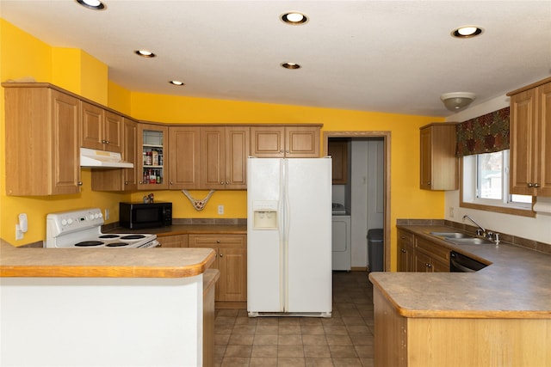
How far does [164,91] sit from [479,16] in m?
3.39

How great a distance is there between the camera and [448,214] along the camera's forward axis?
170 inches

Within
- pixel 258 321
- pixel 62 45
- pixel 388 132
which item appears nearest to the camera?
pixel 62 45

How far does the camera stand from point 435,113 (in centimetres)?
428

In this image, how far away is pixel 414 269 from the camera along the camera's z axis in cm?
387

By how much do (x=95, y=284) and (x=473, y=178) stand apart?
384 centimetres

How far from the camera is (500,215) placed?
10.8 ft

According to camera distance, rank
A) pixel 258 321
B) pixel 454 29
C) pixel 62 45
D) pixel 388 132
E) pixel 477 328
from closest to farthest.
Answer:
pixel 477 328 < pixel 454 29 < pixel 62 45 < pixel 258 321 < pixel 388 132

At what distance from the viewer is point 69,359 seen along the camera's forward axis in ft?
5.59

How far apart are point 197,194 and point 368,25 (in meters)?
3.07

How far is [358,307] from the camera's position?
13.1ft

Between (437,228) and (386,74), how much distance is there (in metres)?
2.17

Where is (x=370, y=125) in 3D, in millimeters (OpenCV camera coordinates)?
(1219, -750, 4449)

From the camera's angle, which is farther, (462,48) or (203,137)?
(203,137)

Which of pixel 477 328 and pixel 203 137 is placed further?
pixel 203 137

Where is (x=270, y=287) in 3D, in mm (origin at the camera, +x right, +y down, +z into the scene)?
(-50, 1101, 3672)

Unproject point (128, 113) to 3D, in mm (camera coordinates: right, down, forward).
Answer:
(-1809, -860, 4281)

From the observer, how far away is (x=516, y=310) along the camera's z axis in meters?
1.52

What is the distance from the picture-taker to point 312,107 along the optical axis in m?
4.41

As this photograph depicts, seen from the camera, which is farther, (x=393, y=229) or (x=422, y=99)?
(x=393, y=229)

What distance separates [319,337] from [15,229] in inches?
103

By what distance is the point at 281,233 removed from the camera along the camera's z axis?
3.66 meters

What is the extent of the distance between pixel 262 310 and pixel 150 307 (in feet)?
7.02
